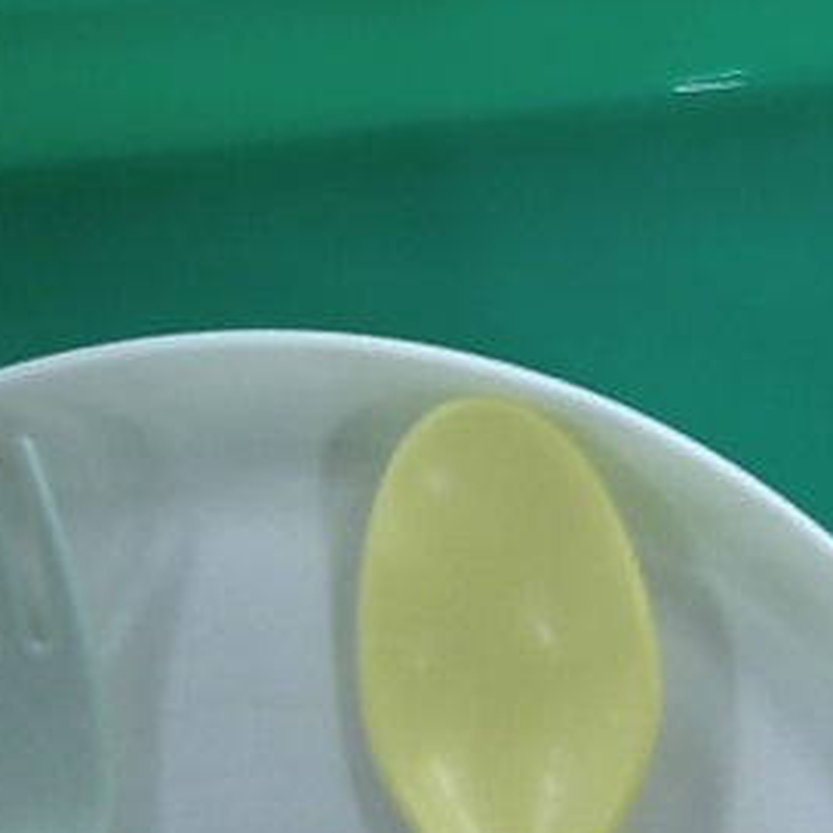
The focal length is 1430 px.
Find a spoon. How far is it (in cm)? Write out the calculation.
Location: (502, 607)
Edges: (364, 711), (659, 711)
Apparent size = 659 - 364 = 295 px
Real size ≈ 3.2 cm
Depth = focal length * real size / apparent size = 1430 * 3.2 / 295 = 15.5 cm
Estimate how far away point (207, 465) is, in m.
0.162
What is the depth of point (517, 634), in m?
0.157
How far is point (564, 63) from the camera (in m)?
0.171
